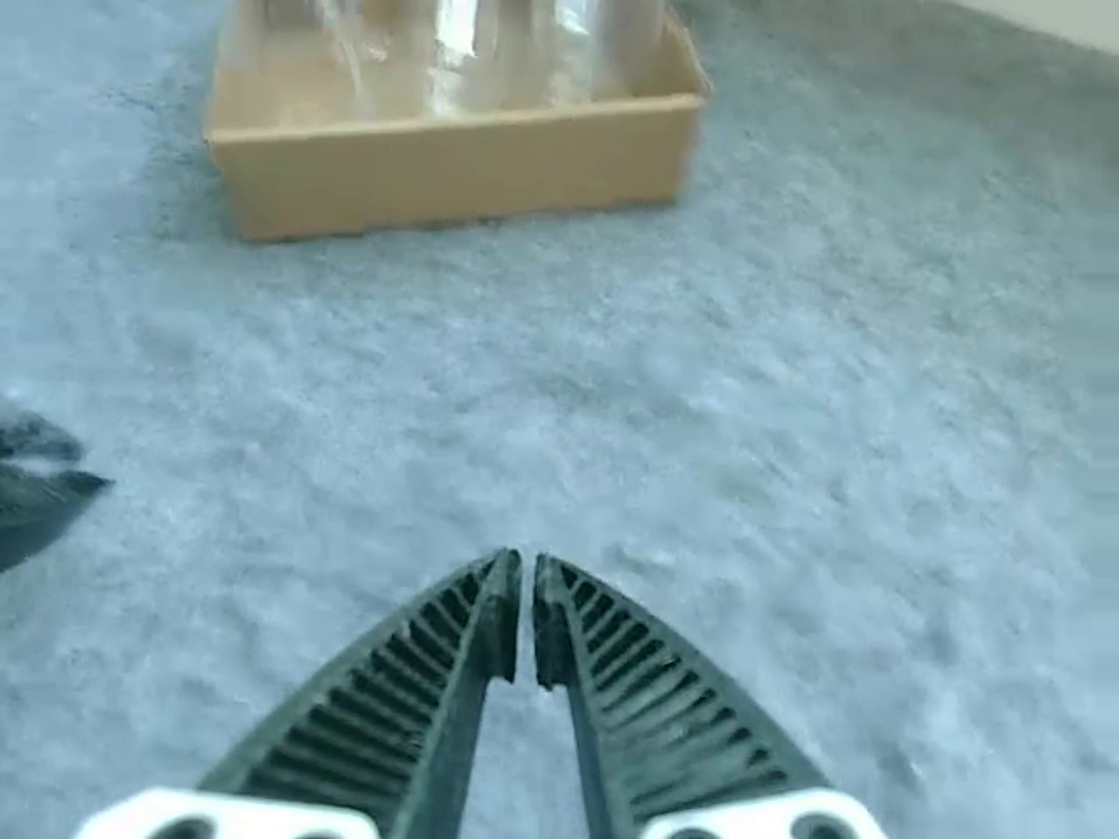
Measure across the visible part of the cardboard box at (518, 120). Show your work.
Real size ≈ 15.1 cm
Edges: (205, 120), (698, 120)
Size in pixels = 698 − 205 = 493 px
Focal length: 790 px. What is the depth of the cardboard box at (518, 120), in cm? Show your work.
Distance = focal length × real size / size in pixels = 790 × 15.1 / 493 = 24.2 cm
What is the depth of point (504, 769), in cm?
16.9
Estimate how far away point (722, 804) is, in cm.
7.8
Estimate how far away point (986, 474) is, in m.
0.218
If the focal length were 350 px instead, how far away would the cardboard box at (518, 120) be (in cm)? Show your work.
Distance = focal length × real size / size in pixels = 350 × 15.1 / 493 = 10.7 cm
